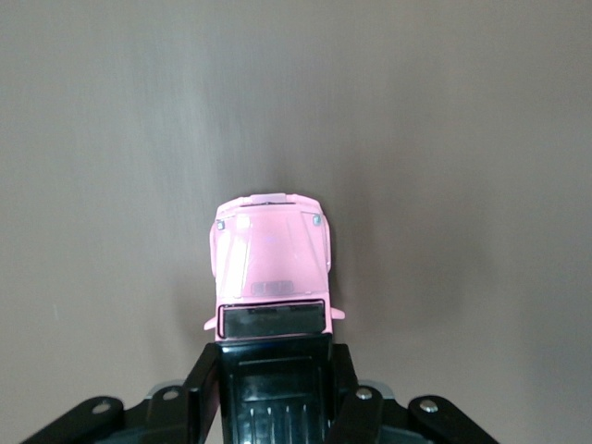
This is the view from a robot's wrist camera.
I want to know how far pixel [480, 242] is from the camera.
17.5 cm

depth of pixel [150, 193]
16.6 cm

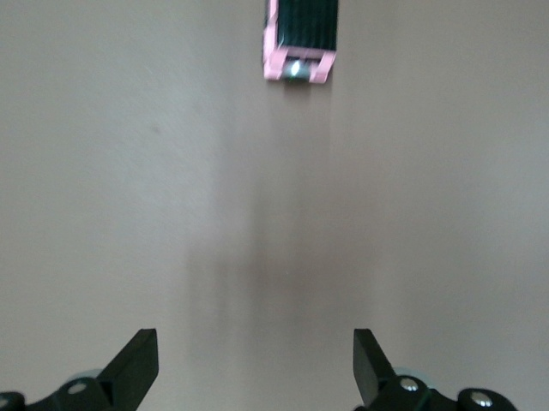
I want to know how far pixel [245, 58] is from the camera.
26.5 cm

depth of pixel [74, 110]
25.2 cm

